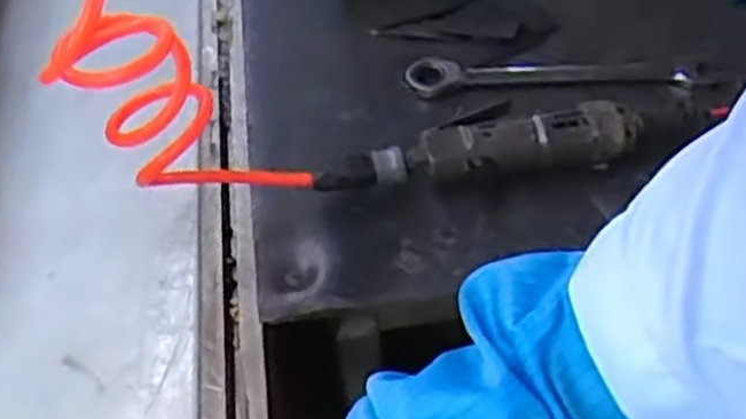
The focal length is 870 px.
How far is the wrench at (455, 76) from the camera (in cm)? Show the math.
Opposite edges: (403, 76), (718, 78)
True span across the line of sight ≈ 24.2 cm
Span in the image = √((718 − 403)² + (78 − 76)²) = 315 px
Distance from the camera = focal length × true span ÷ span in the image = 870 × 24.2 ÷ 315 = 66.8 cm
